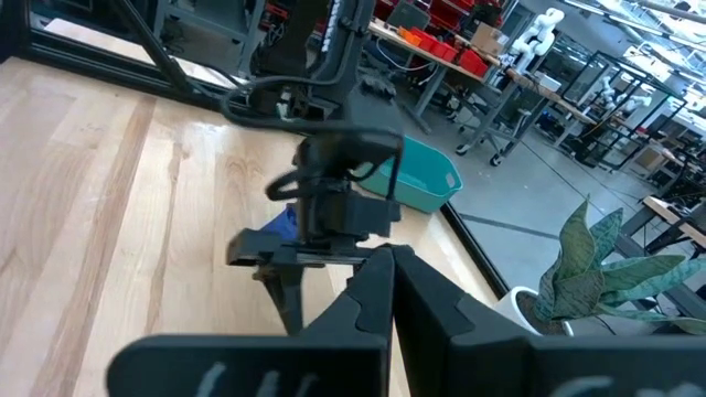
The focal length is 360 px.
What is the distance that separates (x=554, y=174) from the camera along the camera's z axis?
4.917 metres

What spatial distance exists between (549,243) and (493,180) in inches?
33.31

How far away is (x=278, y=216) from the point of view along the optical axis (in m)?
0.455

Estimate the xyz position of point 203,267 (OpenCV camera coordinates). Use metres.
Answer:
(-0.158, 0.071, 0.372)

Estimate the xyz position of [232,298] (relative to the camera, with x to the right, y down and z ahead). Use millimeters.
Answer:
(-124, 100, 359)

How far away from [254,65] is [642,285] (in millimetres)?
635

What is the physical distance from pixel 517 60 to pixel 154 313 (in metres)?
3.854

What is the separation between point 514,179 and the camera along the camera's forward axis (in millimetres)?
4016

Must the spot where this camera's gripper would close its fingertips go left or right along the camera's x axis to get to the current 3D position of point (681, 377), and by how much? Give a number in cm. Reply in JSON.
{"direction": "right", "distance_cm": 2.2}

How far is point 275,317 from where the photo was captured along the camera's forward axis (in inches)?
14.37

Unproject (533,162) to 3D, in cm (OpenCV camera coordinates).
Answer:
(247.7, -50.6, 492.4)

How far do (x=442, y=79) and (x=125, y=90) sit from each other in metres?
3.884

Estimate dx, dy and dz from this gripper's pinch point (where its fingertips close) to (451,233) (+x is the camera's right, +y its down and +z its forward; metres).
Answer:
(0.172, 0.046, 0.562)

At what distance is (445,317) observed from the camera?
63 mm

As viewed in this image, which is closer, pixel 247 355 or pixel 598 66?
pixel 247 355

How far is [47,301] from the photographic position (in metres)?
0.282

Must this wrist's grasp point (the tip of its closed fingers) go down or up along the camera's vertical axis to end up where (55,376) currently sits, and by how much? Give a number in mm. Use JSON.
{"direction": "down", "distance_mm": 106}

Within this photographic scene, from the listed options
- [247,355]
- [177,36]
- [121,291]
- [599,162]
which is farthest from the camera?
[599,162]

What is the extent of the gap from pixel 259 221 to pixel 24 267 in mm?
229

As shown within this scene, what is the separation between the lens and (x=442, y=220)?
69.4 cm

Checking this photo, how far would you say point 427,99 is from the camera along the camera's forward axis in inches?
153.67

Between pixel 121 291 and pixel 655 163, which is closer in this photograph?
pixel 121 291

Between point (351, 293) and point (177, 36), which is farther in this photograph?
point (177, 36)

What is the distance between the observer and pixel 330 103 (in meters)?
0.356

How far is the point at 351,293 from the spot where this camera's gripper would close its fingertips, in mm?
37

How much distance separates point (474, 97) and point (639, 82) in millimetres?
2069

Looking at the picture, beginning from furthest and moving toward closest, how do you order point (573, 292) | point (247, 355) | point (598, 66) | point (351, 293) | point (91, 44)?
point (598, 66) > point (91, 44) > point (573, 292) > point (351, 293) > point (247, 355)
